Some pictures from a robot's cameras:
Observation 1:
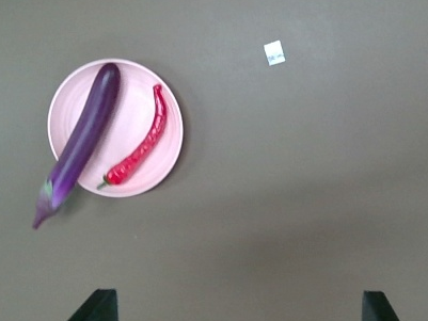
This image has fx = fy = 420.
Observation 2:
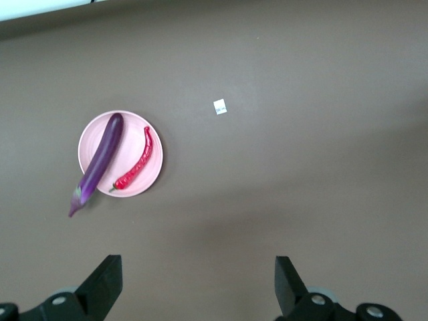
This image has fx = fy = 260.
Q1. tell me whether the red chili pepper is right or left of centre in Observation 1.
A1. Left.

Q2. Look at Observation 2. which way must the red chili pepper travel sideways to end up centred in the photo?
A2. Right.

